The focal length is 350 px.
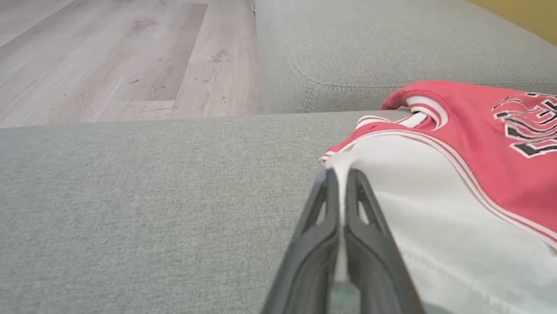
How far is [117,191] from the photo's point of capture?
0.228 metres

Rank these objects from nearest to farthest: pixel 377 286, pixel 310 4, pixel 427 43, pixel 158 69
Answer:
pixel 377 286 < pixel 427 43 < pixel 310 4 < pixel 158 69

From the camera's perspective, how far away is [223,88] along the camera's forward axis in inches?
46.41

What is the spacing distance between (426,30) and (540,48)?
219 millimetres

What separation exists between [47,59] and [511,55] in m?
1.496

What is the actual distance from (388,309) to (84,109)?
1.176m

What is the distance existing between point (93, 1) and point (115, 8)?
202 millimetres

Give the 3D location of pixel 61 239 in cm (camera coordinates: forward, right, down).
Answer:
(19.7, -11.1, 4.2)

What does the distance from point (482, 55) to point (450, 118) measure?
329 mm

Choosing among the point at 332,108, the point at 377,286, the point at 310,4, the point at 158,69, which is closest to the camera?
the point at 377,286

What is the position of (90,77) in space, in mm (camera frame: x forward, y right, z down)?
(1253, -616, -264)

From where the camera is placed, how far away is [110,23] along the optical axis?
1746mm

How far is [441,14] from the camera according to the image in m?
0.622

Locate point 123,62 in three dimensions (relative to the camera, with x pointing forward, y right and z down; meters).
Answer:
(1.355, -0.554, -0.345)

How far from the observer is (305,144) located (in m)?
0.263

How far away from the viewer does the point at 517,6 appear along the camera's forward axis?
73.1 centimetres

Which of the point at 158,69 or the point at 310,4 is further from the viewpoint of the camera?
the point at 158,69

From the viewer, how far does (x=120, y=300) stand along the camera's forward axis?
0.163 meters

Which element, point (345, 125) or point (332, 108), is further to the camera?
point (332, 108)

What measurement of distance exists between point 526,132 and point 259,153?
0.197m

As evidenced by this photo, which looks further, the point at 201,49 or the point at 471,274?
the point at 201,49

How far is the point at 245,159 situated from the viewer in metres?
0.249

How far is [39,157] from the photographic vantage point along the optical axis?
0.271 metres
